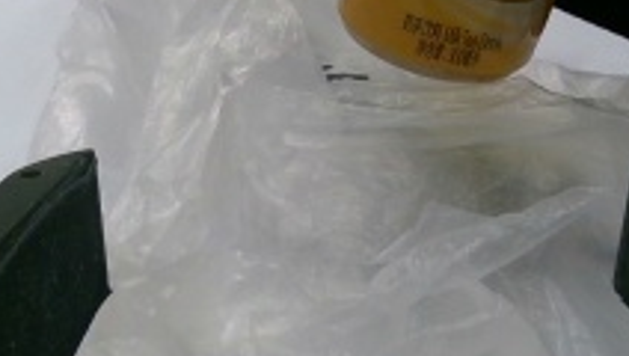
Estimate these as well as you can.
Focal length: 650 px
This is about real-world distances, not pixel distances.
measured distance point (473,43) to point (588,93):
0.184 m
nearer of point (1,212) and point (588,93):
Point (1,212)
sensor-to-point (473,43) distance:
0.170 m
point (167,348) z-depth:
0.171 m
